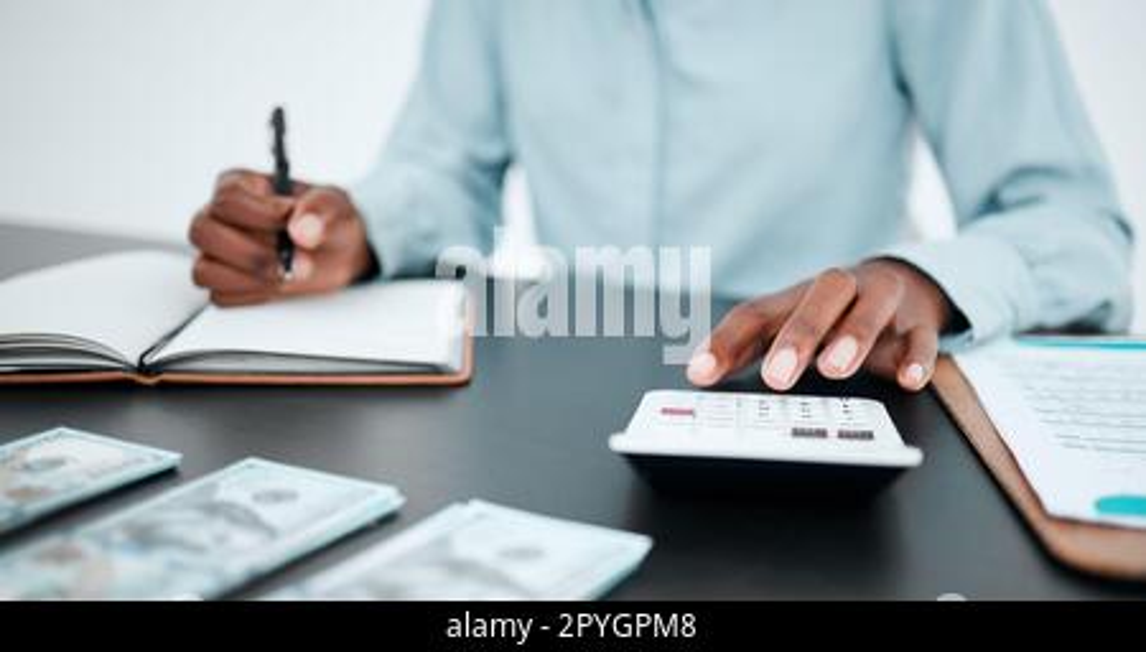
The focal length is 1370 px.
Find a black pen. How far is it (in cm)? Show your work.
Position in the image: (281, 189)
Edge pixels: (276, 108), (289, 278)
Apparent span = sqrt((289 - 276)**2 + (278 - 108)**2) = 170 px
True span ~ 10.4 cm
Depth = focal length * true span / apparent span = 1370 * 10.4 / 170 = 83.8 cm
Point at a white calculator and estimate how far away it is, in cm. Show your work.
Position in the image: (762, 441)
Edge pixels: (609, 439), (920, 452)
Apparent span = sqrt((920 - 609)**2 + (452 - 439)**2) = 311 px
True span ~ 12.9 cm
Depth = focal length * true span / apparent span = 1370 * 12.9 / 311 = 56.8 cm
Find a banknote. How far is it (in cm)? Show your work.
Position in the image: (485, 559)
Edge pixels: (276, 594), (648, 548)
Apparent span = sqrt((648 - 276)**2 + (594 - 548)**2) = 375 px
True span ~ 14.1 cm
Depth = focal length * true span / apparent span = 1370 * 14.1 / 375 = 51.5 cm
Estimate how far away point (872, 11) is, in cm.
95.8
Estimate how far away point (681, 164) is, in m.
1.021
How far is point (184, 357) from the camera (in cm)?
70.3
